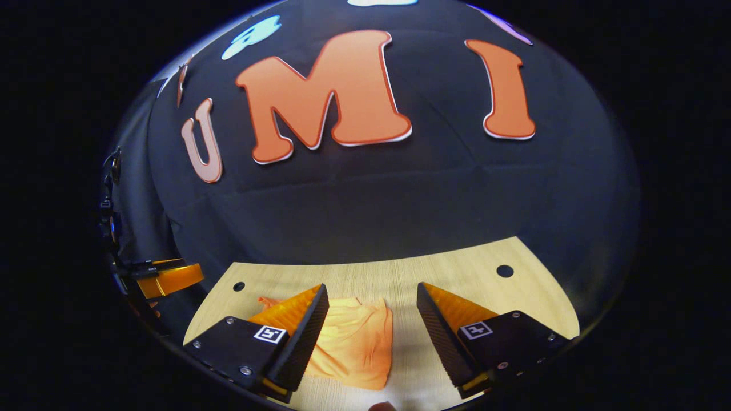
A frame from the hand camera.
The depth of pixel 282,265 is 53.7 cm.
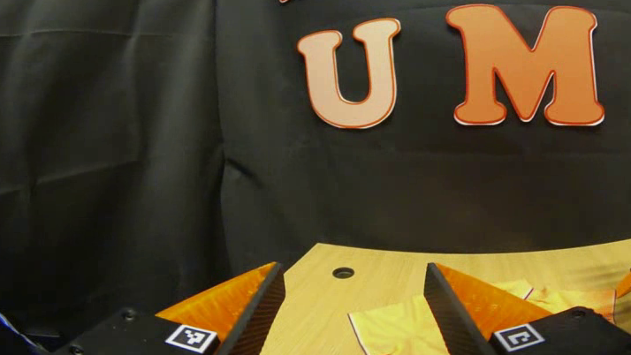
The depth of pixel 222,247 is 88.0 cm.
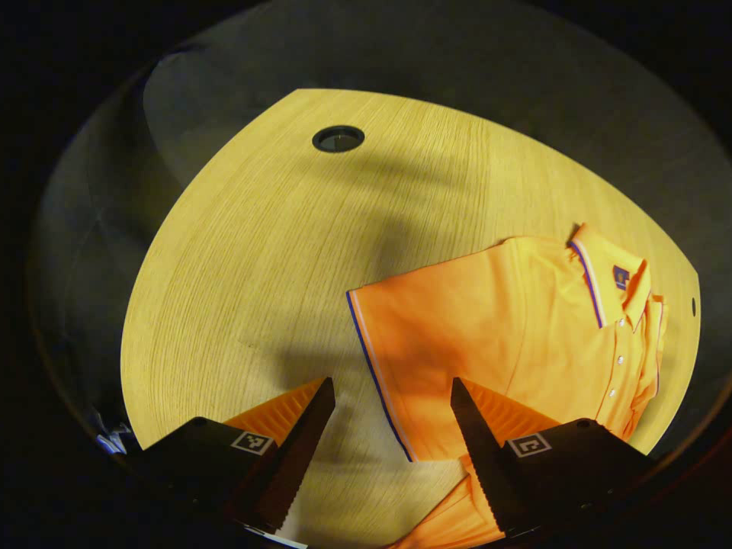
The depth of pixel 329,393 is 13.6 cm.
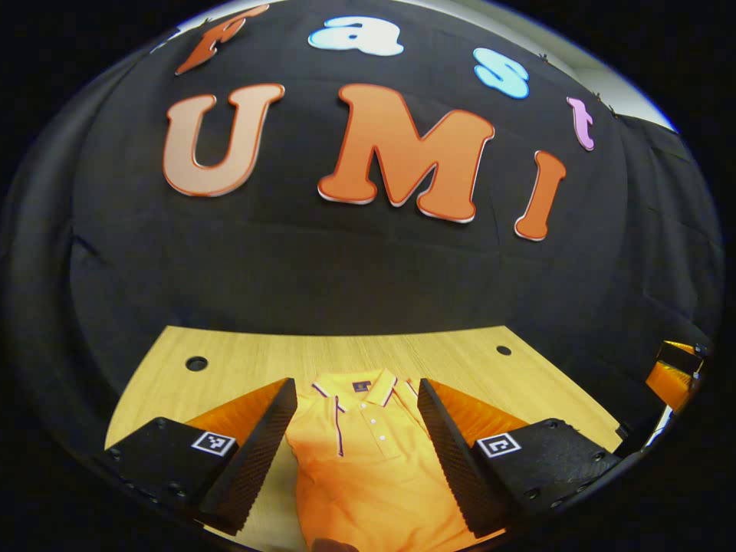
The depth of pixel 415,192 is 50.8 cm.
